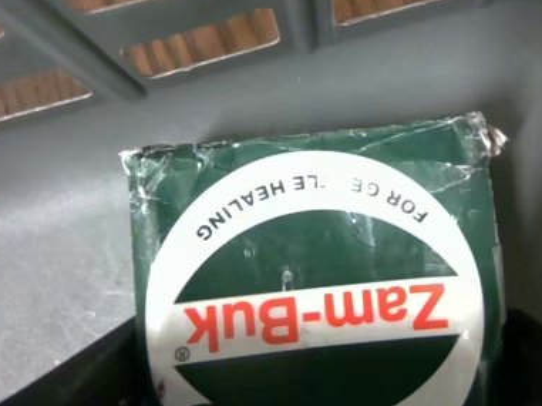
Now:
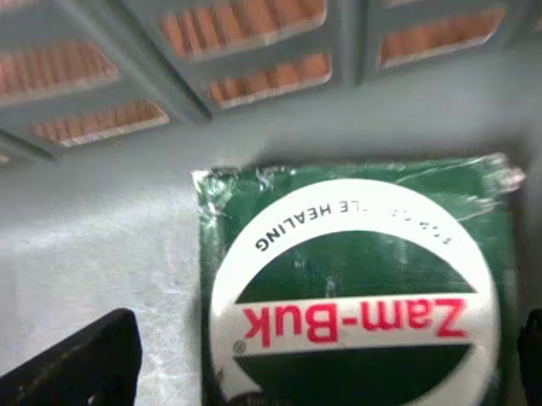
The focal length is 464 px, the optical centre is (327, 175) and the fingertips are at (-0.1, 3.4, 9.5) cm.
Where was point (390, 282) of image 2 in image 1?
[357, 269]
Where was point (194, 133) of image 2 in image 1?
[128, 111]
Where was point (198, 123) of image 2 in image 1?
[130, 99]
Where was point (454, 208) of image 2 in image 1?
[427, 178]
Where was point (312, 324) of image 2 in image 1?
[268, 323]
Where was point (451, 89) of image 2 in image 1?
[429, 50]
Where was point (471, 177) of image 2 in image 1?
[445, 140]
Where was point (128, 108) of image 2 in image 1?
[37, 81]
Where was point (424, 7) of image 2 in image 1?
out of view
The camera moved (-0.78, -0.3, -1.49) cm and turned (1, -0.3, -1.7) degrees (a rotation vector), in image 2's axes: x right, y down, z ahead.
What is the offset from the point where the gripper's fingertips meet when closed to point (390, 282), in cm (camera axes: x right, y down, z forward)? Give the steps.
Same point in image 1: (357, 269)
Lens distortion: small
Corrected for the turn = (357, 269) rotated by (-1, 0.3, 1.7) degrees = (357, 278)
Shift in x = 357 - 390 = -33 px
Pixels from centre = 357 - 327 = 30 px
Depth = (focal length * move right - pixels from centre * move ahead) / shift = (464 * (-0.78) - 30 * (-1.49)) / (-33) = (-361.92 - (-44.7)) / (-33) = -317.22 / (-33) = 9.6 cm
Right of the camera = (x - centre x) * depth / focal length = (390 - 327) * 9.6 / 464 = 1.3 cm
Down from the camera = (y - centre y) * depth / focal length = (282 - 175) * 9.6 / 464 = 2.2 cm
Offset = (right, down, depth) - fingertips = (1.3, 2.2, 9.6) - (-0.1, 3.4, 9.5) = (1.4, -1.2, 0.1) cm
Between the fingers? maybe
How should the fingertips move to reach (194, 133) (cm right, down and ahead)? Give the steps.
Same point in image 1: (128, 111)
Lens distortion: small
Corrected for the turn = (128, 111) rotated by (-1, 0.3, 1.7) degrees = (133, 114)
Shift in x = 133 - 194 = -61 px
Pixels from centre = 133 - 327 = -194 px
Depth = (focal length * move right - pixels from centre * move ahead) / shift = (464 * (-0.78) - (-194) * (-1.49)) / (-61) = (-361.92 - 289.06) / (-61) = -650.98 / (-61) = 10.7 cm
Right of the camera = (x - centre x) * depth / focal length = (194 - 327) * 10.7 / 464 = -3.1 cm
Down from the camera = (y - centre y) * depth / focal length = (133 - 175) * 10.7 / 464 = -1.0 cm
Offset = (right, down, depth) - fingertips = (-3.1, -1.0, 10.7) - (-0.1, 3.4, 9.5) = (-3.0, -4.4, 1.2) cm
Between the fingers? no
